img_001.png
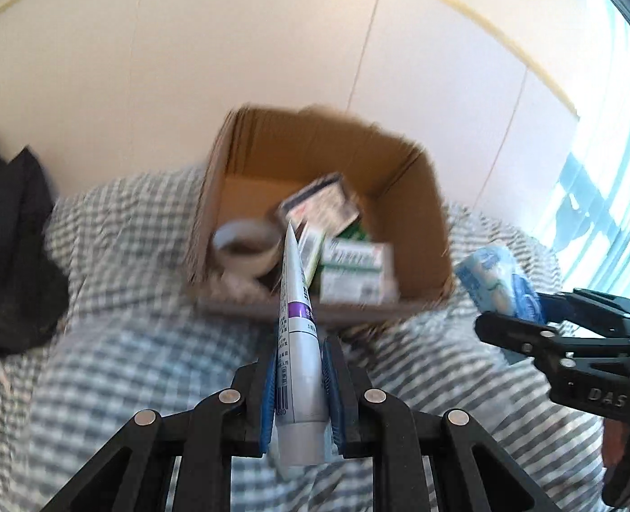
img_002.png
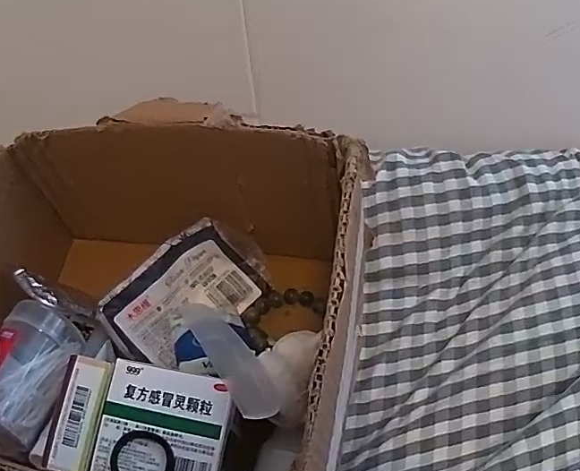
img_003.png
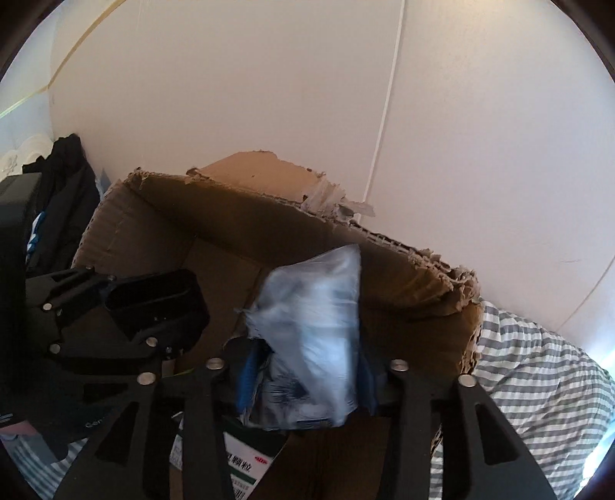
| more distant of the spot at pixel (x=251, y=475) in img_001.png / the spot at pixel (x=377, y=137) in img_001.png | The spot at pixel (x=377, y=137) in img_001.png. |
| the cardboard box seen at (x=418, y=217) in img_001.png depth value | 33 centimeters. |
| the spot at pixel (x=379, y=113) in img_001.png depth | 43 centimeters. |
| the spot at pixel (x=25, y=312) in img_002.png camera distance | 35 centimeters. |
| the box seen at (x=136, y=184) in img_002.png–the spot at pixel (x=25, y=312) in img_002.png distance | 13 centimeters. |
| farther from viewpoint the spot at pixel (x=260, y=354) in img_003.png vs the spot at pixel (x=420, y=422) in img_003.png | The spot at pixel (x=260, y=354) in img_003.png. |
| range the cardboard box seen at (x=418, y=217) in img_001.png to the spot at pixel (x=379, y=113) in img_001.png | 22 centimeters. |
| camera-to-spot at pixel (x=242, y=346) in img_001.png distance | 27 centimeters. |
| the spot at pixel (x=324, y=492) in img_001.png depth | 18 centimeters. |
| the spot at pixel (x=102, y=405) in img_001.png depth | 12 centimeters. |
